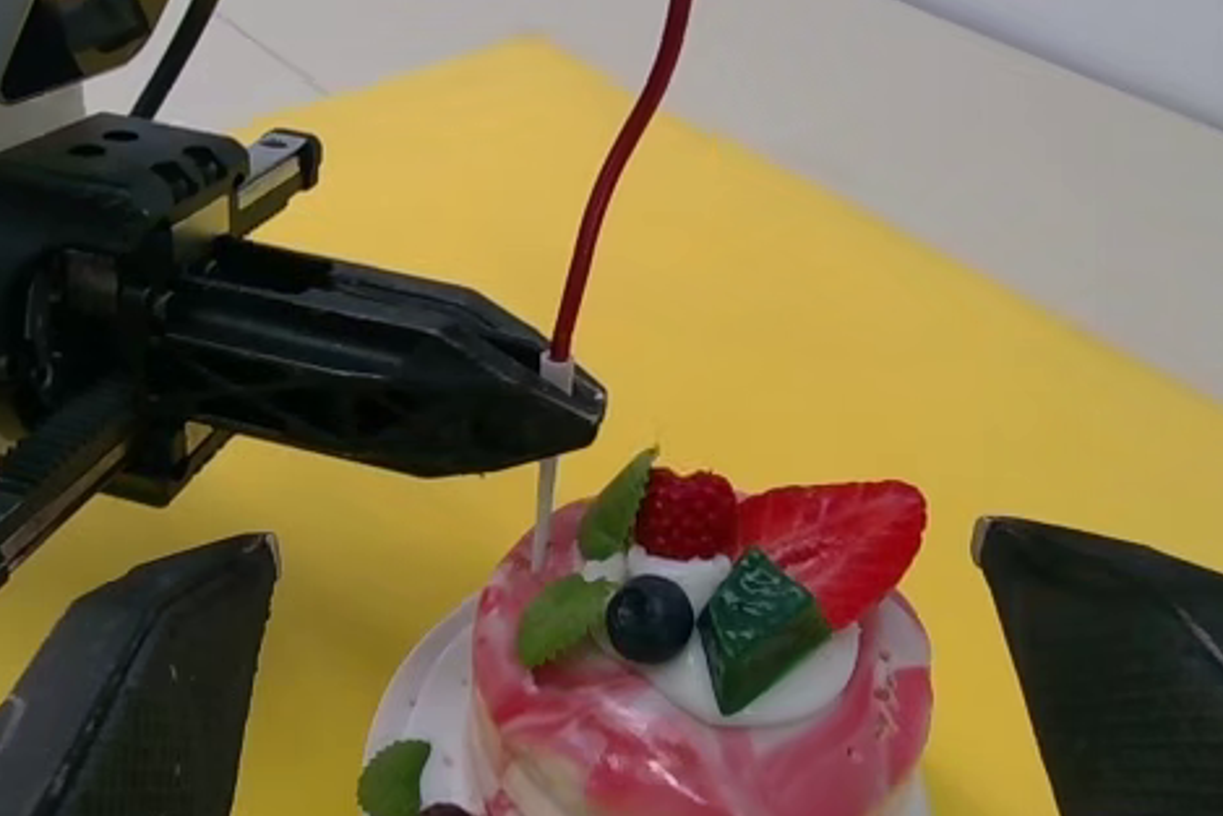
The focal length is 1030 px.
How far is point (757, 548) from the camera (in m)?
0.17
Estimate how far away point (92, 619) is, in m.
0.07
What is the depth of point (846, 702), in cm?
16.0
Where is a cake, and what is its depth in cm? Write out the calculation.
Position in the image: (705, 697)
Endpoints: (474, 686), (924, 742)
Apparent size = √((924 - 474)² + (742 - 686)²) = 453 px
Real size ≈ 7.4 cm
Distance = focal length · real size / apparent size = 1030 · 7.4 / 453 = 16.8 cm
